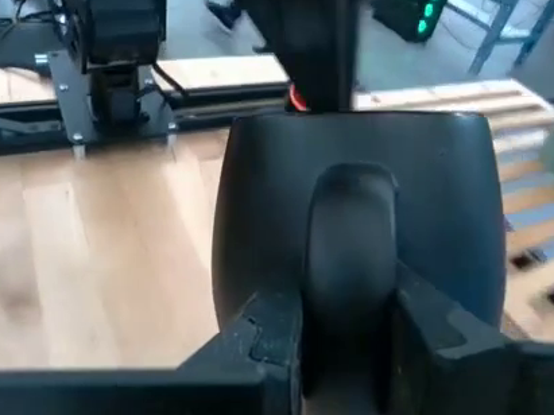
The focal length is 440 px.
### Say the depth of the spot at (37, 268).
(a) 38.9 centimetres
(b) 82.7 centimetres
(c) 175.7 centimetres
(a)

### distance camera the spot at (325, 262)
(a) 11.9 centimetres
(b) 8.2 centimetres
(b)

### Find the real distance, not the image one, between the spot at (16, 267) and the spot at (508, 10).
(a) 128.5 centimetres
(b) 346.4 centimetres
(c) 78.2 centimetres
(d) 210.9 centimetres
(b)

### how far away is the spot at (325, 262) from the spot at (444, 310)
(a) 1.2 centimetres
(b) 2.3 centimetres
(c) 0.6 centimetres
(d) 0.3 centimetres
(b)

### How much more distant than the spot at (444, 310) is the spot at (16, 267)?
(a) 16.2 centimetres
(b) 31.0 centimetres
(b)

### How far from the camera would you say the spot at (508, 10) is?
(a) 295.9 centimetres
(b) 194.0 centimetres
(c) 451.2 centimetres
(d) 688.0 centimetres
(a)

